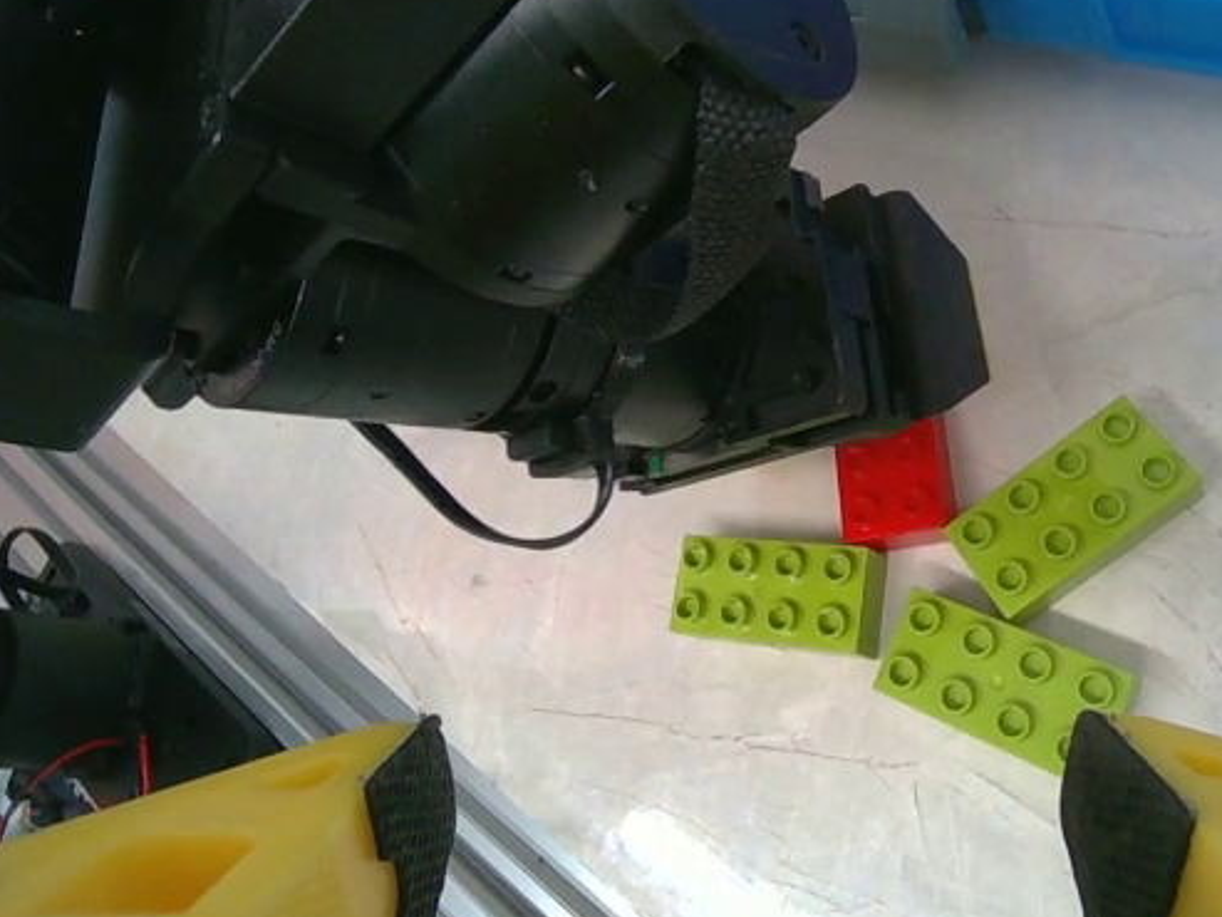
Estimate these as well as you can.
Should the operator aim the camera further right or left to push the blue bin at (x=1198, y=6) out of the frame sooner?
Answer:
left
Someone sharing the camera's viewpoint is told to glance toward the blue bin at (x=1198, y=6). With 12 o'clock straight ahead, should they glance nearer 3 o'clock or 9 o'clock?
Answer:
3 o'clock
